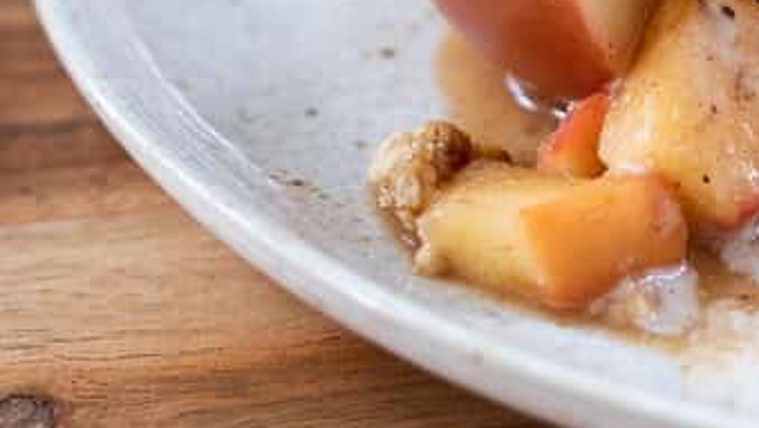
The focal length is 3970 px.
Query: How far is the diced apple chunk at pixel 549,231 from me, looking through this camera (metres)? Just the number.
Result: 0.376
Query: Give me the range from the camera to the surface at 753,299. (Unit: metres) Just the number.
Result: 0.382
Query: How far does the camera sit from the surface at 706,276 (metres)? Just the number.
Result: 0.385
Query: Depth to the surface at 628,283, please. (Unit: metres) Just the number.
Result: 0.380
Query: Could you tell me how far apart the diced apple chunk at pixel 549,231 and the surface at 628,283 really are (metres)? Just the number.
Result: 0.010
